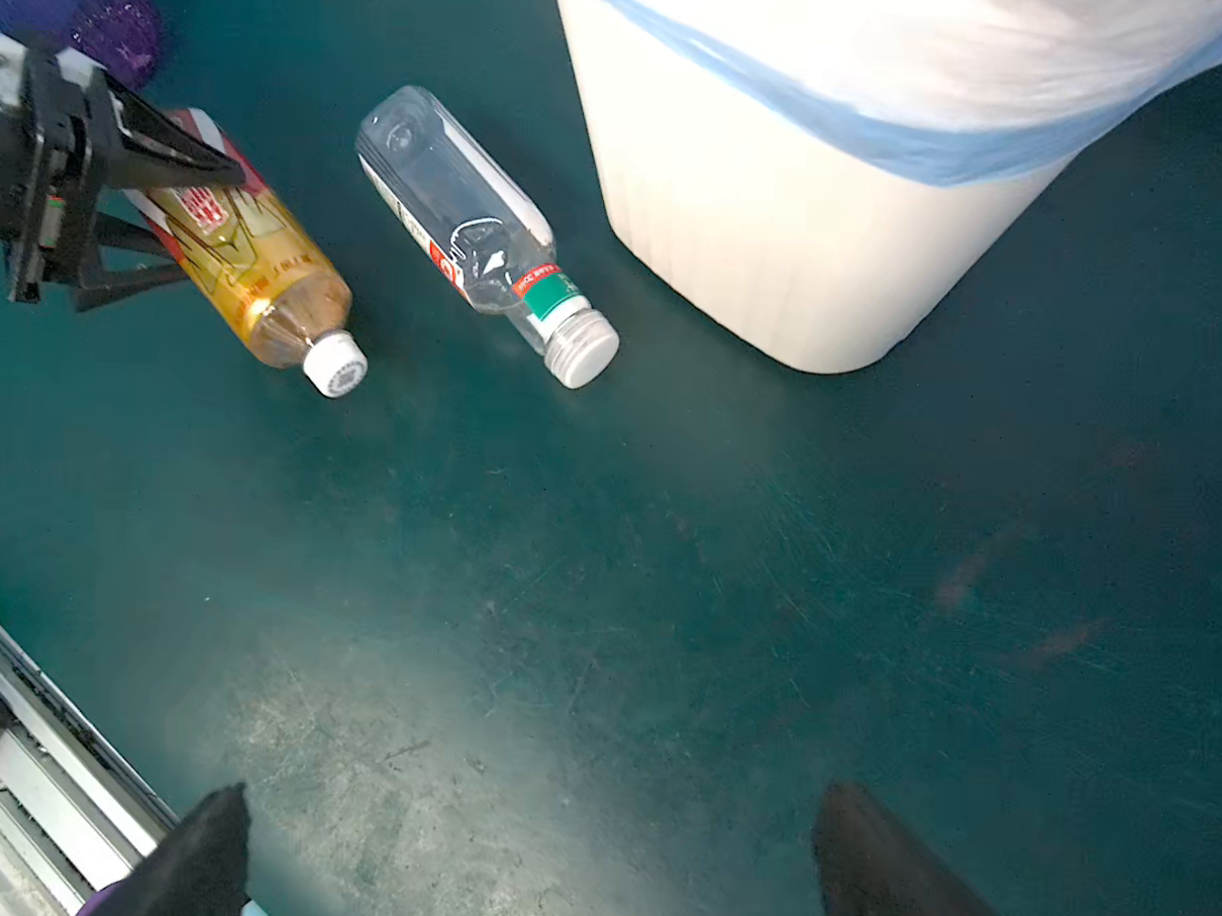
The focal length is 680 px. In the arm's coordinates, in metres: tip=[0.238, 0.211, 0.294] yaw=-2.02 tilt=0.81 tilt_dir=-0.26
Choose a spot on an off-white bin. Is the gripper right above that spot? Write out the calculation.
Off-white bin: at (814, 248)
Where the gripper would land: (620, 717)
Gap right in the picture ≈ 0.093 m
Gap up in the picture ≈ 0.169 m
Picture right, in the arm's axes = (cos(yaw), sin(yaw)) = (cos(-2.02), sin(-2.02)) = (-0.434, -0.901)
Picture up, in the arm's axes = (-sin(yaw), cos(yaw)) = (0.901, -0.434)
Move = gap right × picture right + gap up × picture up = 0.093 × (-0.434, -0.901) + 0.169 × (0.901, -0.434) = (0.112, -0.157) m
New position = tip + move = (0.238, 0.211) + (0.112, -0.157) = (0.350, 0.054) m
Length of the move = √(0.112² + (-0.157)²) = 0.193 m
Lined up (within 0.02 m)? 0.193 ≥ 0.02, so no
